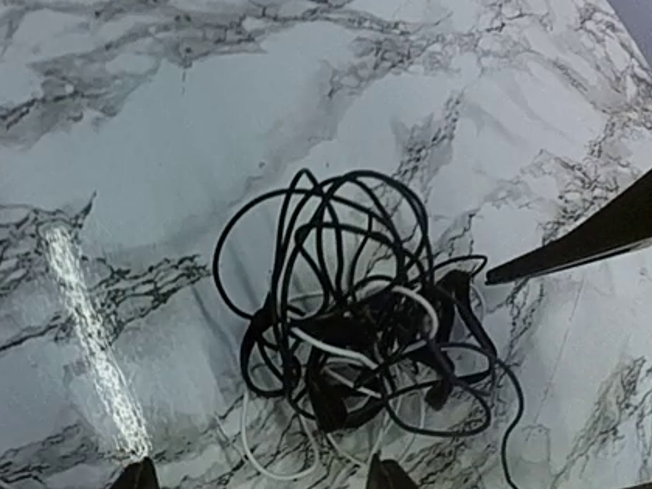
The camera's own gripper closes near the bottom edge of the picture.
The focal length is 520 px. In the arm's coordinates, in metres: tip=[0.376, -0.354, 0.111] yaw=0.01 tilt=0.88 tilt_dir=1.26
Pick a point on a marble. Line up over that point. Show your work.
Marble: at (129, 30)
Spot straight below the gripper: (171, 456)
Error right in the image ≈ -0.030 m
Error up in the image ≈ 0.190 m
Image right, in the arm's axes = (cos(yaw), sin(yaw)) = (cos(0.01), sin(0.01)) = (1.000, 0.010)
Image up, in the arm's axes = (-sin(yaw), cos(yaw)) = (-0.010, 1.000)
Move = error right × image right + error up × image up = -0.030 × (1.000, 0.010) + 0.190 × (-0.010, 1.000) = (-0.032, 0.190) m
Target = tip + move = (0.376, -0.354) + (-0.032, 0.190) = (0.344, -0.164) m
Distance to move = √((-0.032)² + 0.190²) = 0.193 m
Lined up to begin with (within 0.02 m)? 0.193 ≥ 0.02, so no
